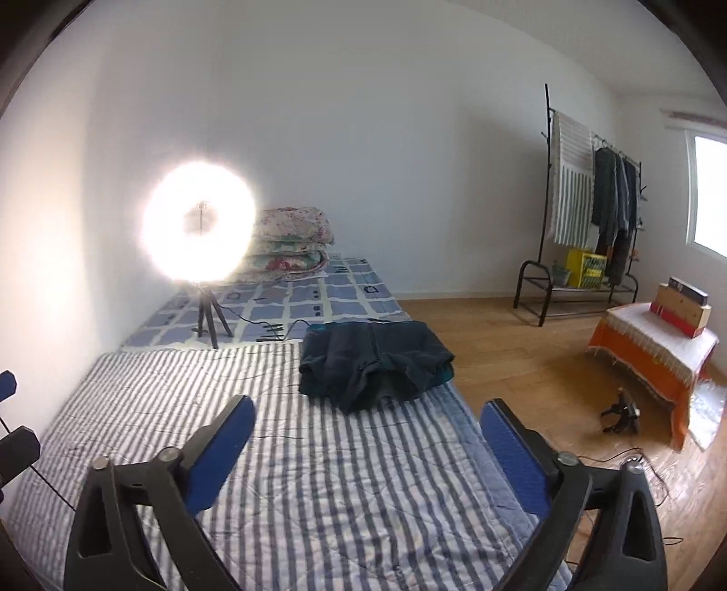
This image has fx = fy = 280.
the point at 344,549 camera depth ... 0.27 m
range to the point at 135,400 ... 0.47 m
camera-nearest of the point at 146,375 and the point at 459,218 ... the point at 146,375
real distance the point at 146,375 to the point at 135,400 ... 0.10 m
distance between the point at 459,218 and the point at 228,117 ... 1.75 m
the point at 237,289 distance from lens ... 1.17 m
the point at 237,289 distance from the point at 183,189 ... 0.59 m
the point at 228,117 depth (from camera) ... 1.35 m
